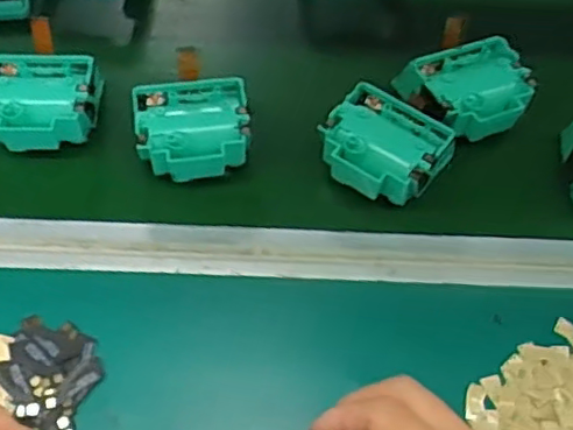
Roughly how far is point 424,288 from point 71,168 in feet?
0.829

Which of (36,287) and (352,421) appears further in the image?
(36,287)

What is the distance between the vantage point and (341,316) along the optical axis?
0.435 meters

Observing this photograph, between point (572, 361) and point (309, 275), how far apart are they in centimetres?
16.0

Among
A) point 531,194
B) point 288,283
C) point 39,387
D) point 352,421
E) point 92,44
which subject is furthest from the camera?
point 92,44

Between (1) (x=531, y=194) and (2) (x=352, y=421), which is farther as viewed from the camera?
(1) (x=531, y=194)

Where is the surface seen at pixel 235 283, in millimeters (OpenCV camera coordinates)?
(-31, 42, 442)

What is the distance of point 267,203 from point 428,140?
11.3 centimetres

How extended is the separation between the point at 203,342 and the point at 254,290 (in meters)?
0.044

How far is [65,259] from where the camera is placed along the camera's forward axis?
0.447m

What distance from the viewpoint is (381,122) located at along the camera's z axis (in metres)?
0.474

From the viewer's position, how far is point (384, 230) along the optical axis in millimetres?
466

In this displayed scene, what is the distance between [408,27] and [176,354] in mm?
322

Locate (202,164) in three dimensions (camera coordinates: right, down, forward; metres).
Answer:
(-0.054, -0.032, 0.460)

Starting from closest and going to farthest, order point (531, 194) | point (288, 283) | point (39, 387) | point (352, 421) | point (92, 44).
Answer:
point (352, 421), point (39, 387), point (288, 283), point (531, 194), point (92, 44)

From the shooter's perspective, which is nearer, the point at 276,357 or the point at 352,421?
the point at 352,421

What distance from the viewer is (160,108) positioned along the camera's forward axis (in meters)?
0.480

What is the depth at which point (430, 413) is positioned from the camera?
1.053 ft

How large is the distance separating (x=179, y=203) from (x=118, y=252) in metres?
0.060

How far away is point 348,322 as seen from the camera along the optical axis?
1.424 ft

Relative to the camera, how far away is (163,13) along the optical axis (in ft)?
1.929

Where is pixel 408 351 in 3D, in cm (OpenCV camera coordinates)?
(7.2, 8.1, 42.8)

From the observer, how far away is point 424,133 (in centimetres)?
47.1
